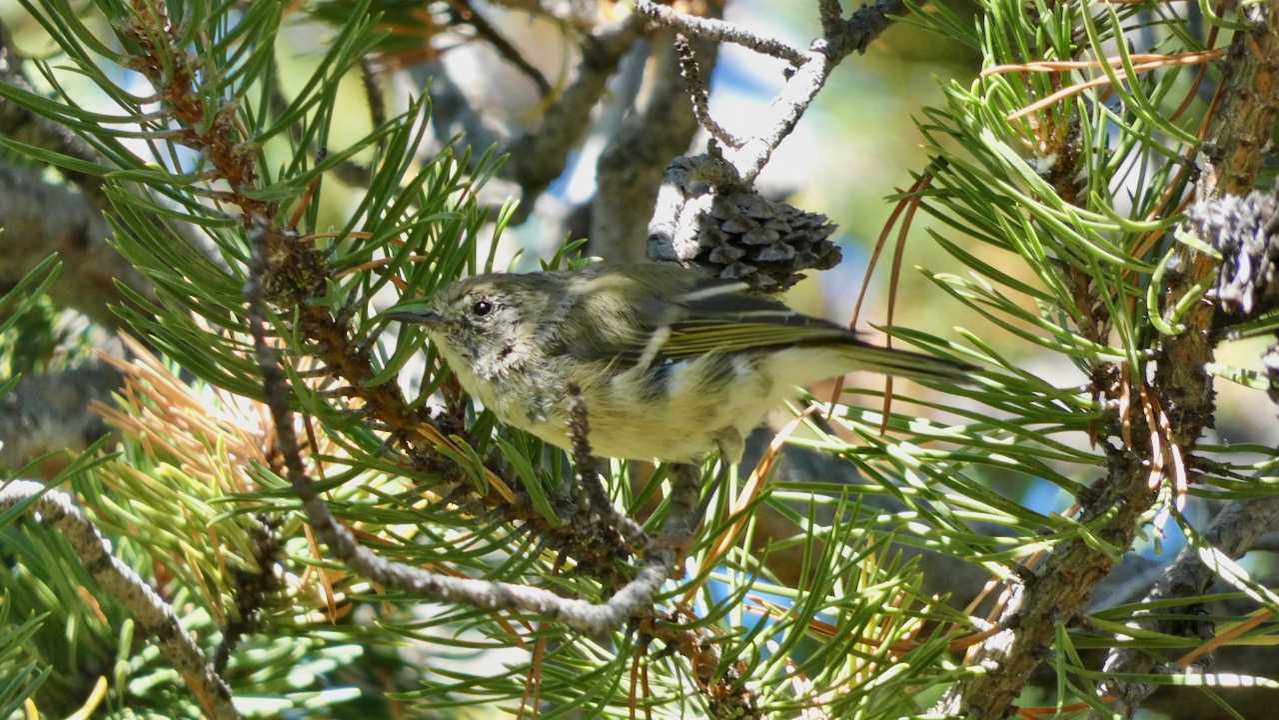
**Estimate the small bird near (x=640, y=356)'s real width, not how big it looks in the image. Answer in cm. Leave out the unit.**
4

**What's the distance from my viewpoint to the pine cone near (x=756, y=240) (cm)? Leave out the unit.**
34

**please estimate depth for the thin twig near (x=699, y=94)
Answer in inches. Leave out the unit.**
13

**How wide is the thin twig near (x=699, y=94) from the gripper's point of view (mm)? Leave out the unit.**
3

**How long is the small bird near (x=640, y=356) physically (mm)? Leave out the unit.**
120

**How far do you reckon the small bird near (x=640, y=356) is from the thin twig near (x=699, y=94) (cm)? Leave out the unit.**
6

